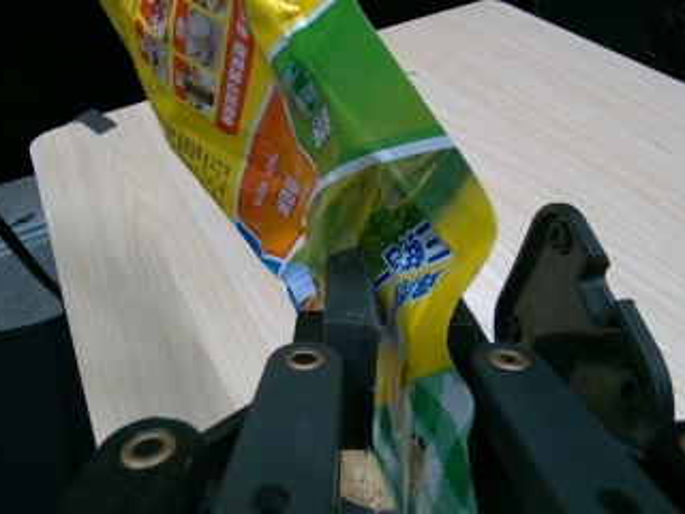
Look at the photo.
[request] Depth of the spot at pixel (212, 114) from the viewer?
[reply] Approx. 165 millimetres
[request] Which one is closer up, the spot at pixel (371, 118) or the spot at pixel (198, 245)?
[reply] The spot at pixel (371, 118)
[request] How far does the camera sit from the spot at pixel (157, 309)?
[reply] Approx. 307 millimetres
[request] If I drew a straight line from the spot at pixel (157, 309) to the spot at pixel (24, 491), how long would it be?
[reply] Approx. 151 millimetres
[request] Depth of the spot at pixel (540, 255) from the viewer?
[reply] Approx. 119 millimetres
[request] I'm wondering how far the spot at pixel (198, 245) is from the spot at pixel (371, 118).
[reply] Approx. 281 millimetres
[request] The spot at pixel (647, 373) and the spot at pixel (24, 491): which one is nearer to the camera?
[reply] The spot at pixel (647, 373)
[request] Measure the spot at pixel (540, 255) to the spot at pixel (212, 114), straight line.
[reply] Approx. 118 millimetres
